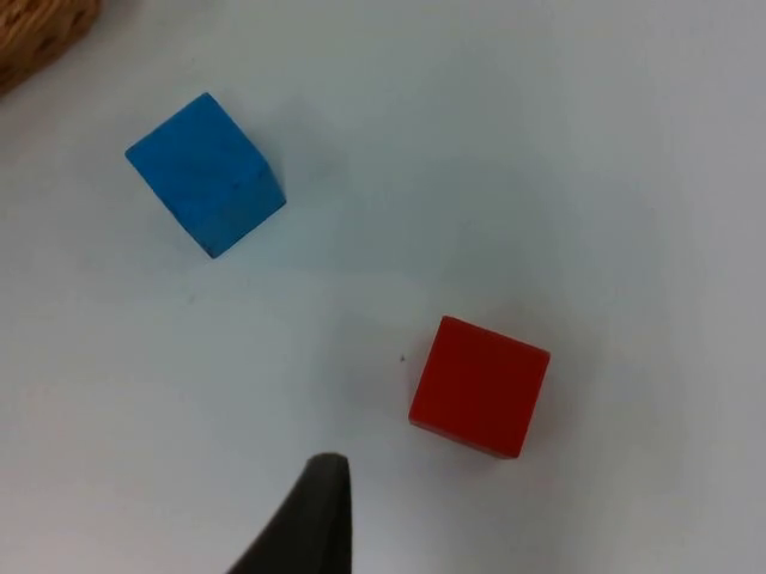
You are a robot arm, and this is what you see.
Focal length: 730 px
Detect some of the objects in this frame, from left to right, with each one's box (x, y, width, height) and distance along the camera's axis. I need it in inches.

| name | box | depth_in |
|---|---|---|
| blue cube | [126, 93, 160, 165] | 13.3 |
| red cube | [409, 317, 142, 141] | 12.1 |

